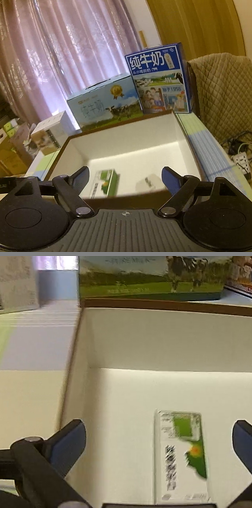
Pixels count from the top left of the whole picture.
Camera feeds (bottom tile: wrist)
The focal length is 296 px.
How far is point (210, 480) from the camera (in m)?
0.310
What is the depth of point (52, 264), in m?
1.411
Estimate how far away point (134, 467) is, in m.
0.310
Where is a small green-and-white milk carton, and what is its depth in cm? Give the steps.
Location: (181, 455)
Edges: (154, 457), (205, 456)
Span in pixels = sqrt((205 - 154)^2 + (457 - 456)^2) = 51 px
Actual span: about 5.3 cm
Distance = focal length * actual span / span in pixels = 296 * 5.3 / 51 = 30.8 cm
